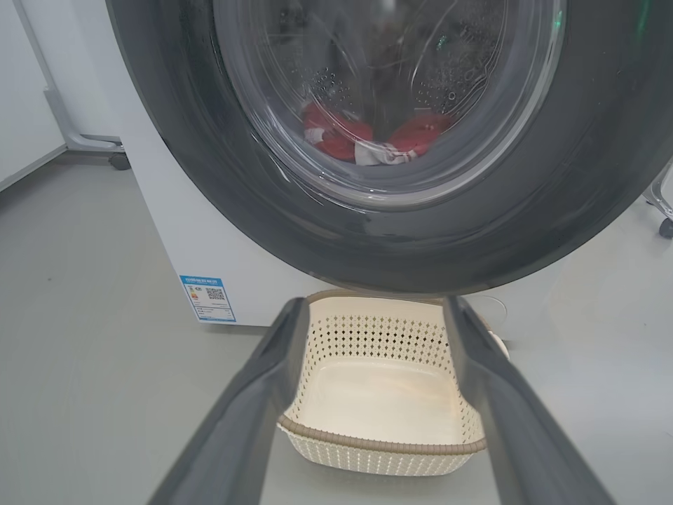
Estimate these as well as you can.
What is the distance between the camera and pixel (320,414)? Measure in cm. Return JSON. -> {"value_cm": 50}
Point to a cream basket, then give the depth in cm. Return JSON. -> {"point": [377, 393], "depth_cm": 52}
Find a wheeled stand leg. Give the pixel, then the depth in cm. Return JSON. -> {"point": [669, 224], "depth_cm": 85}
